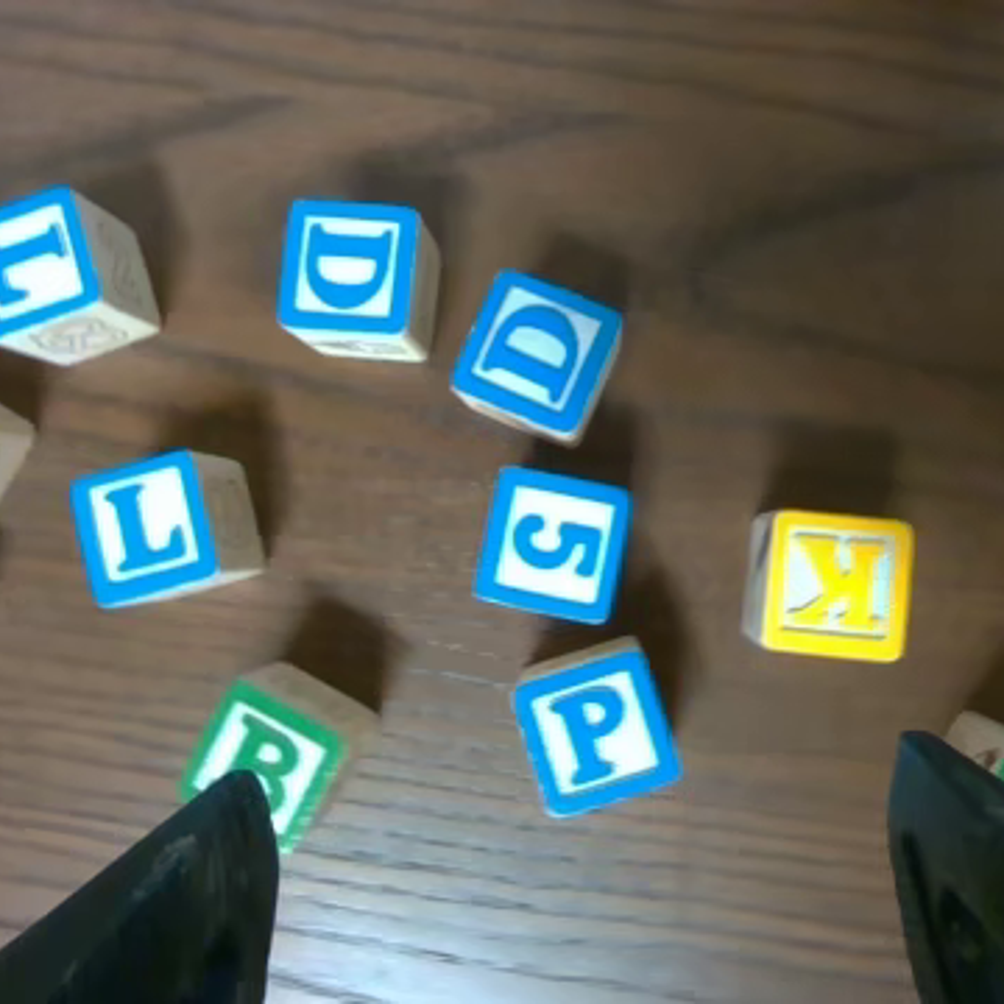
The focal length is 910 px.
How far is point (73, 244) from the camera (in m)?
0.210
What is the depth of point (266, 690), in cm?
20.4
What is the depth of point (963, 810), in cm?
7.6
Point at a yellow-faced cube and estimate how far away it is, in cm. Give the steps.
Position in the image: (829, 573)
Opposite edges: (822, 653), (836, 515)
Span in the image = sqrt((836 - 822)^2 + (653 - 515)^2) = 139 px
Actual span ≈ 3.0 cm
Depth = focal length * actual span / span in the image = 910 * 3.0 / 139 = 19.6 cm
